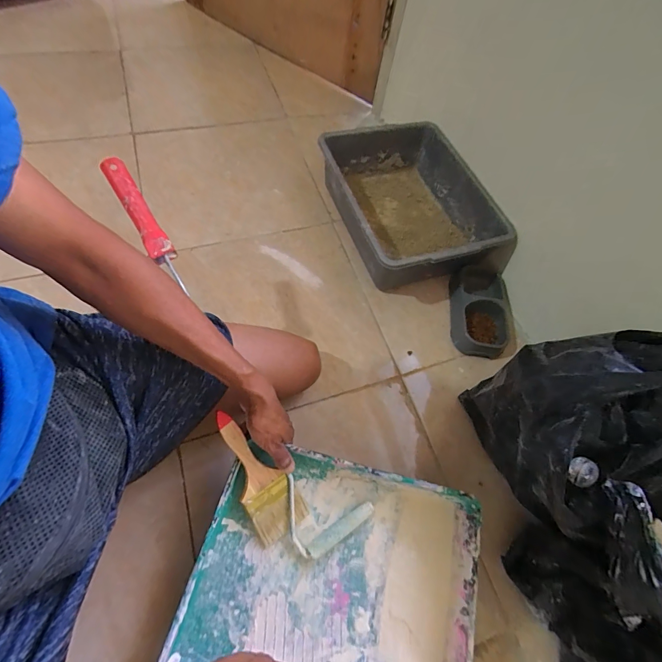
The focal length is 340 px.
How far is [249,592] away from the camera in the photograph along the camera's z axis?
42.8 cm

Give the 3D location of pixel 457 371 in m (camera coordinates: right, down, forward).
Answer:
(0.241, 0.077, 0.644)

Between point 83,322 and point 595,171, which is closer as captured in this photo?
point 83,322

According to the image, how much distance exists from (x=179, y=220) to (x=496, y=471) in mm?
787

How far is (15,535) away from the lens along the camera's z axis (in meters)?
0.27

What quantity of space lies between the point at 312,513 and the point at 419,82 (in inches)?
39.37

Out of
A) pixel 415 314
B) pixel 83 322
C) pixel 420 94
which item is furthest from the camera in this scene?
pixel 420 94

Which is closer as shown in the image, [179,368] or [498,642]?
[179,368]

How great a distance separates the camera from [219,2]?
1010 millimetres

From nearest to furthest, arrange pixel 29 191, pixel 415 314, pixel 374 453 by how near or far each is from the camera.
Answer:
pixel 29 191 < pixel 374 453 < pixel 415 314

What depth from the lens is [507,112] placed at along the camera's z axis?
0.81 m

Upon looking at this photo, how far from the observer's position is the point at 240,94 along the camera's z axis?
92.1 cm

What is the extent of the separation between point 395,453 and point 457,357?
22.5 cm

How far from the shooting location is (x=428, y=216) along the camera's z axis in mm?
821

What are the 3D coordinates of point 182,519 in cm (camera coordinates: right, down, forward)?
(-21.6, 27.7, 50.7)

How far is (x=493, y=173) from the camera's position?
1079 millimetres

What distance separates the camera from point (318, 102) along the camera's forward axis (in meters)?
0.94

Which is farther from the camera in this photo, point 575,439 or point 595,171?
point 595,171

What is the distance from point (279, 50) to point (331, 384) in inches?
39.77

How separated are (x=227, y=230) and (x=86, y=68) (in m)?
0.61

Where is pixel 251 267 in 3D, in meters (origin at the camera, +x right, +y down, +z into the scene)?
(-0.164, -0.131, 0.718)

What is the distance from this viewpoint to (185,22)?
3.357 ft

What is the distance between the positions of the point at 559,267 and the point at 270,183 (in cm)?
69.3
